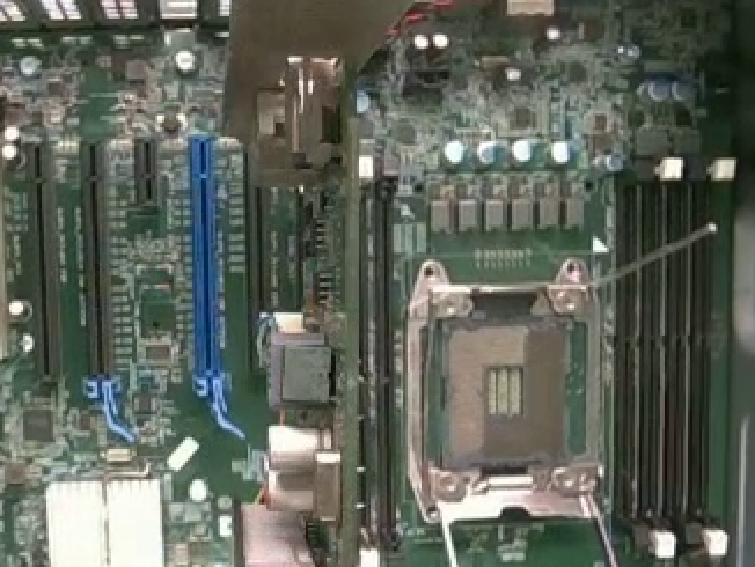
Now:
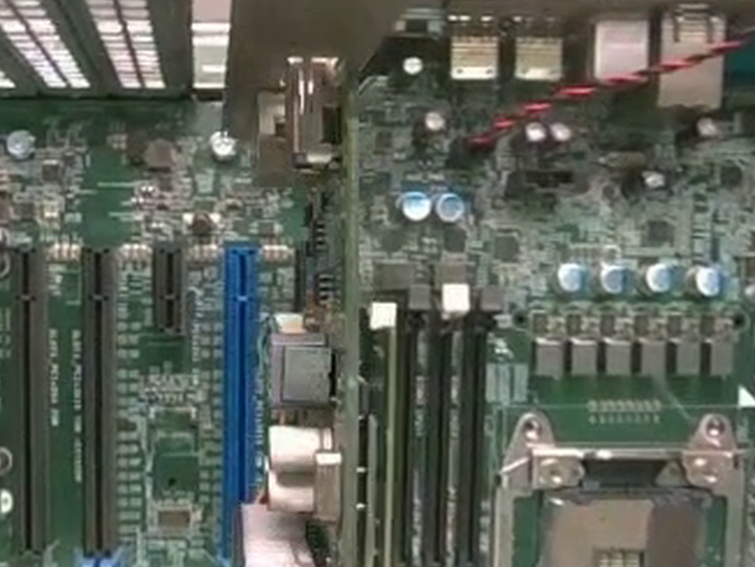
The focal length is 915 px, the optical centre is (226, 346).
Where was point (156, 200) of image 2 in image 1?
[135, 105]
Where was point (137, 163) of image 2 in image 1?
[120, 77]
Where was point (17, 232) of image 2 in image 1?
[30, 133]
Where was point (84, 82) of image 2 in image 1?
[78, 14]
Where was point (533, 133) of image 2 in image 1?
[420, 42]
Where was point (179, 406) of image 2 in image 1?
[159, 264]
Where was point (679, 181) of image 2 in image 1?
[538, 78]
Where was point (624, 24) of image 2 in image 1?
out of view
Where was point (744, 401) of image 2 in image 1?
[597, 248]
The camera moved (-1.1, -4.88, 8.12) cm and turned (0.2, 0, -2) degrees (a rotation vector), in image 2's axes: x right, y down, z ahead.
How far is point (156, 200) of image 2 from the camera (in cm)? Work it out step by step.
Match in image 1: (135, 105)
Lens distortion: small
Without the rotation = (135, 105) rotated by (-0.2, 0, 2) degrees = (143, 105)
Parallax in y = 105 - 200 = -95 px
Pixels from centre = 105 - 346 = -241 px
Depth = (focal length · move down - pixels from centre · move ahead) / parallax = (915 · (-4.88) - (-241) · 8.12) / (-95) = (-4465.2 - (-1956.92)) / (-95) = -2508.28 / (-95) = 26.4 cm
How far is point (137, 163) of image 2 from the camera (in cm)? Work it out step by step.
Match in image 1: (120, 77)
Lens distortion: small
Without the rotation = (120, 77) rotated by (-0.2, 0, 2) degrees = (129, 77)
Parallax in y = 77 - 163 = -86 px
Pixels from centre = 77 - 346 = -269 px
Depth = (focal length · move down - pixels from centre · move ahead) / parallax = (915 · (-4.88) - (-269) · 8.12) / (-86) = (-4465.2 - (-2184.28)) / (-86) = -2280.92 / (-86) = 26.5 cm
